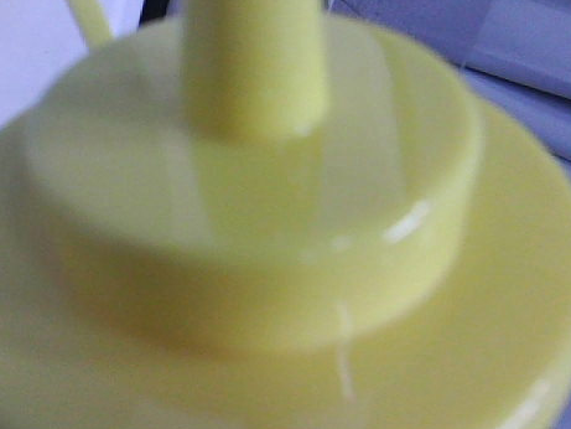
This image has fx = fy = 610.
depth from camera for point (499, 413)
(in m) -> Approximately 0.038 m
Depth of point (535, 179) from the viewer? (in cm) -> Approximately 8.7 cm
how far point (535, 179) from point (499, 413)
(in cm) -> Approximately 5.6 cm
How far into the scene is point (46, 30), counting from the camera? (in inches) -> Approximately 10.4 in
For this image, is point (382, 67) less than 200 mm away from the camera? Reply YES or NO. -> YES
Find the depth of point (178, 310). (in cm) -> Approximately 3.8 cm
